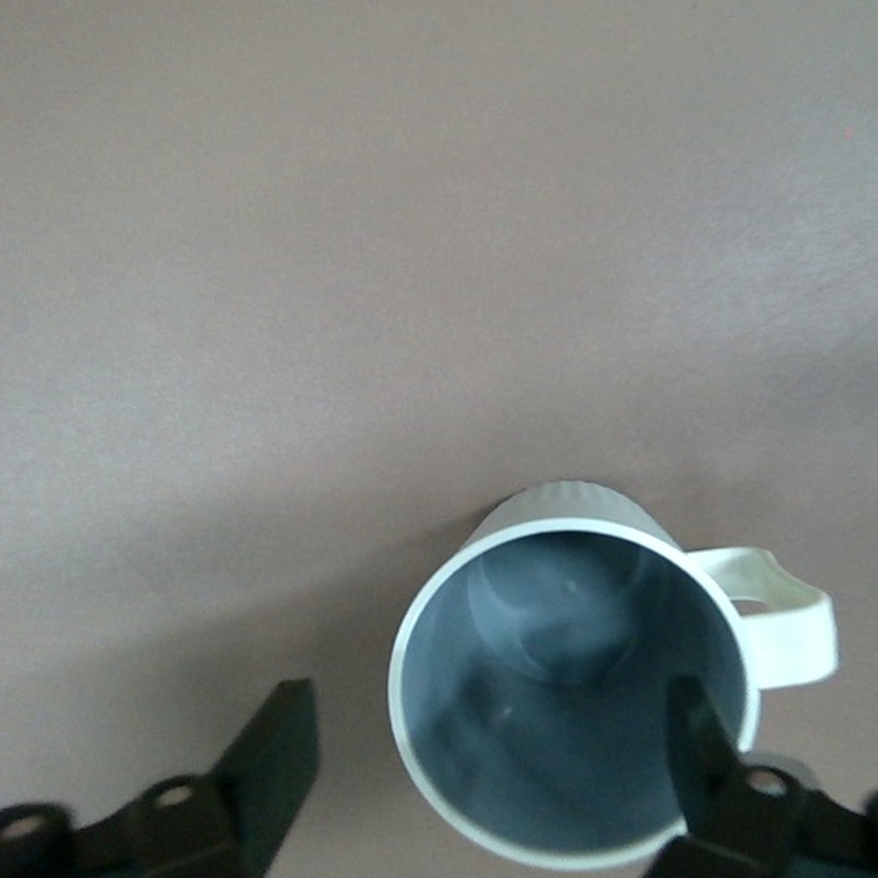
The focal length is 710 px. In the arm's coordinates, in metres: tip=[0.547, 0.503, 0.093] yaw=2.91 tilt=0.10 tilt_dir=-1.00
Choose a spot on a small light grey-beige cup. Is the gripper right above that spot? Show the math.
Small light grey-beige cup: at (569, 705)
Where the gripper would land: (521, 605)
Offset right in the image ~ 0.017 m
Offset up in the image ~ -0.025 m
Image right, in the arm's axes = (cos(yaw), sin(yaw)) = (cos(2.91), sin(2.91)) = (-0.973, 0.230)
Image up, in the arm's axes = (-sin(yaw), cos(yaw)) = (-0.230, -0.973)
Move = offset right * image right + offset up * image up = 0.017 * (-0.973, 0.230) + (-0.025) * (-0.230, -0.973) = (-0.011, 0.028) m
New position = tip + move = (0.547, 0.503) + (-0.011, 0.028) = (0.536, 0.531) m
Length of the move = sqrt((-0.011)**2 + 0.028**2) = 0.030 m
Lined up (within 0.02 m)? 0.030 >= 0.02, so no
